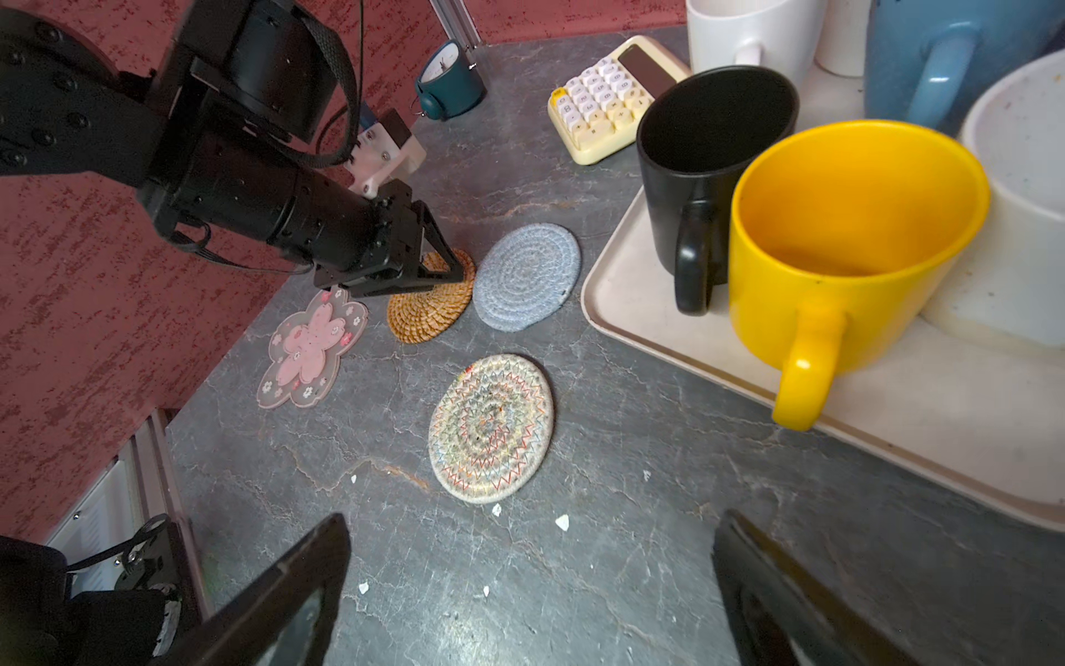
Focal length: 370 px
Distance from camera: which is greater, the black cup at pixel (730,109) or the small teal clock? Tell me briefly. The small teal clock.
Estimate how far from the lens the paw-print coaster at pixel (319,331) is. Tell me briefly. Depth: 44.0 centimetres.
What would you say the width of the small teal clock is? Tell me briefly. Around 9.0 centimetres across.
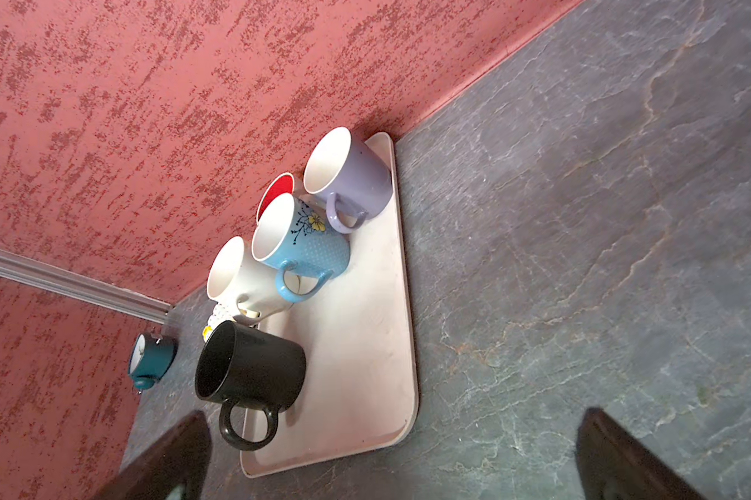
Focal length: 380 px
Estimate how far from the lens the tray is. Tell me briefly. Depth: 38.1 centimetres.
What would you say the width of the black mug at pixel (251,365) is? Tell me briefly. Around 11.6 centimetres across.
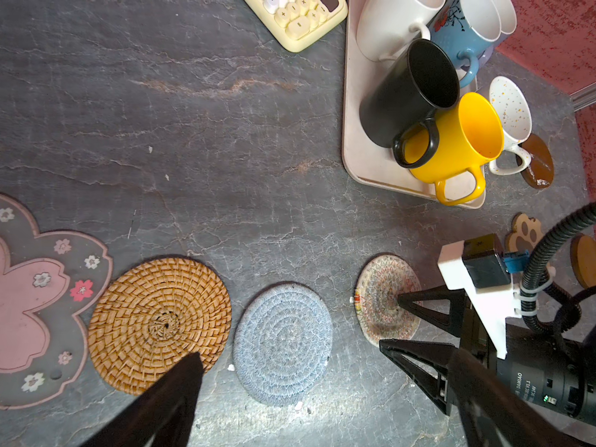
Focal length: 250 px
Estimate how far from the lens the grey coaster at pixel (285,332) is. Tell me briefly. Depth: 26.1 centimetres.
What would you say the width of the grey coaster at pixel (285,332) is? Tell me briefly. Around 10.2 centimetres across.
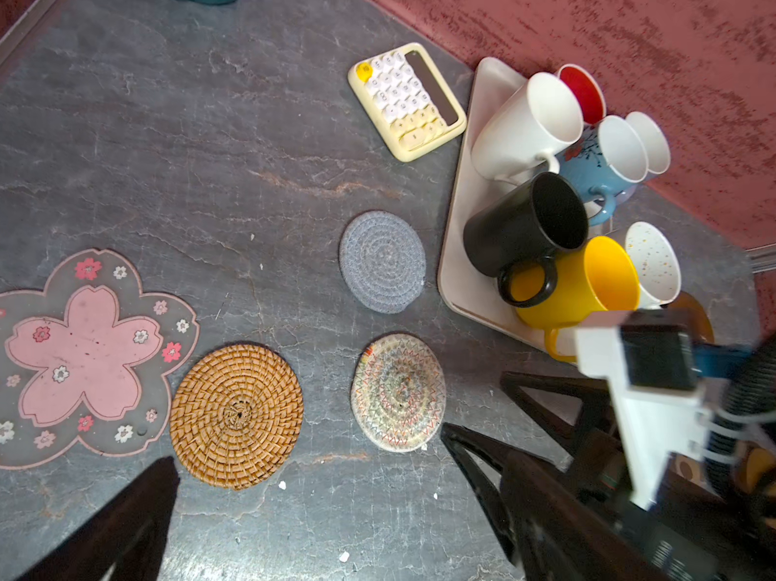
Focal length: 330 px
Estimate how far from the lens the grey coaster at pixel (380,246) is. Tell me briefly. Depth: 36.5 centimetres.
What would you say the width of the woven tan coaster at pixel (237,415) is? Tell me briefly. Around 10.6 centimetres across.
